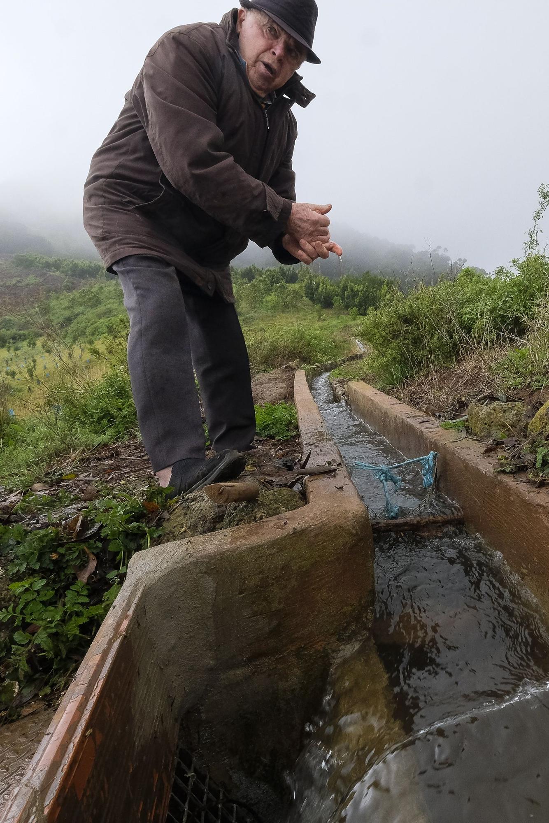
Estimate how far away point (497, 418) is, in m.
2.09
